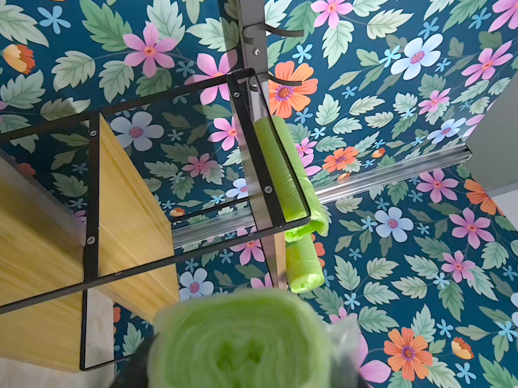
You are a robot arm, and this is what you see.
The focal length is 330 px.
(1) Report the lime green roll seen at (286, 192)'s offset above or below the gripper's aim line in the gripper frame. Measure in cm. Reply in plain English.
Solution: Go 7.9 cm down.
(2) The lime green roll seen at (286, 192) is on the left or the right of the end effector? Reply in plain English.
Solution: Hmm, right.
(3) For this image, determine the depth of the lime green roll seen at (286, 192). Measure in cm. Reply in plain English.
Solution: The depth is 32.3 cm.
